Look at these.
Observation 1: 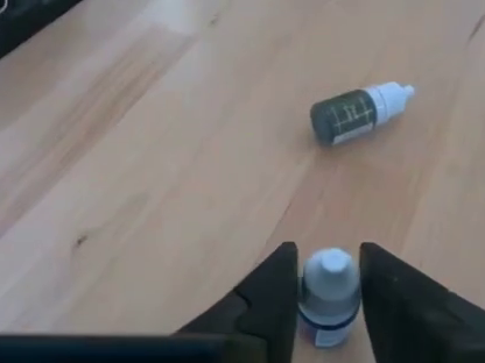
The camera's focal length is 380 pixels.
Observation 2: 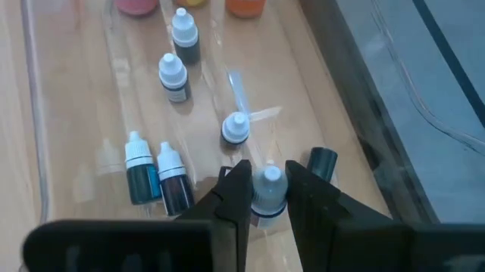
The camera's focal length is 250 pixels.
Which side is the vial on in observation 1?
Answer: Right
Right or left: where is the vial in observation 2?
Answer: Left
